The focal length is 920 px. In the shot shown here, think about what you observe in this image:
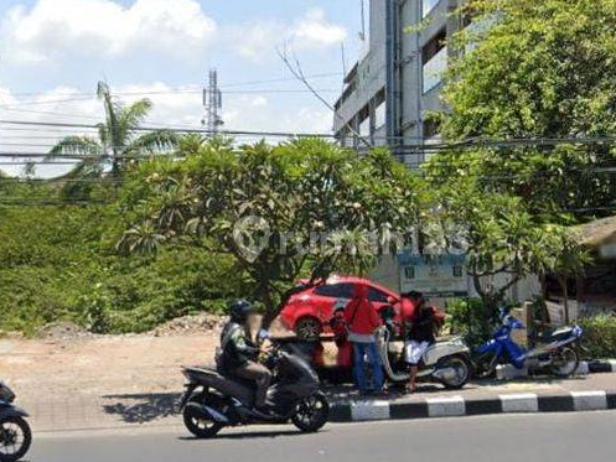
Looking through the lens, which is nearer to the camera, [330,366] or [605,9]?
[330,366]

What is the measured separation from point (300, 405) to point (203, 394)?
105 centimetres

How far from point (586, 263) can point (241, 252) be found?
6.08 meters

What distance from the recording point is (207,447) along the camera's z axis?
9194mm

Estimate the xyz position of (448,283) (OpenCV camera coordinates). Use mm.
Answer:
(2257, 839, 14701)

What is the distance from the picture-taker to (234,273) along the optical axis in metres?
13.6

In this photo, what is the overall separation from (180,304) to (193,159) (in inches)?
554

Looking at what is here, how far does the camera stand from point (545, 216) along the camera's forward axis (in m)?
14.8

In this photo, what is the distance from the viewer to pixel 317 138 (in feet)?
39.3

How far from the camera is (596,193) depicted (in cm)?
2091

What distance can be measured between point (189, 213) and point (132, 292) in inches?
577

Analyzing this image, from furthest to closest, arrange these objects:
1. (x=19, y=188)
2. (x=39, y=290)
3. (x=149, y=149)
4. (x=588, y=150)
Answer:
(x=19, y=188), (x=149, y=149), (x=39, y=290), (x=588, y=150)

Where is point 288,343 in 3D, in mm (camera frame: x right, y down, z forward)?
(-261, 1491, 12146)

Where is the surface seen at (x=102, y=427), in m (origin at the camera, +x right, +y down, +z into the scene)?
(-2.47, 2.37, 11.15)

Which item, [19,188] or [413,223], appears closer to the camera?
[413,223]

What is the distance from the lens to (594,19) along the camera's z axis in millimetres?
20436

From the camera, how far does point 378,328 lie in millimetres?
12263

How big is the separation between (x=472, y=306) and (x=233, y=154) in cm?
503

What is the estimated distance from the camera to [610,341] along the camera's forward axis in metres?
14.5

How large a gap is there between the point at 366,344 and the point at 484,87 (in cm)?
1074

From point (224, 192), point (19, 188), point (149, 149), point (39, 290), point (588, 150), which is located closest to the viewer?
point (224, 192)

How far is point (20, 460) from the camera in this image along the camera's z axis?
8694 mm

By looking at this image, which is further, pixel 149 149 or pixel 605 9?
pixel 149 149
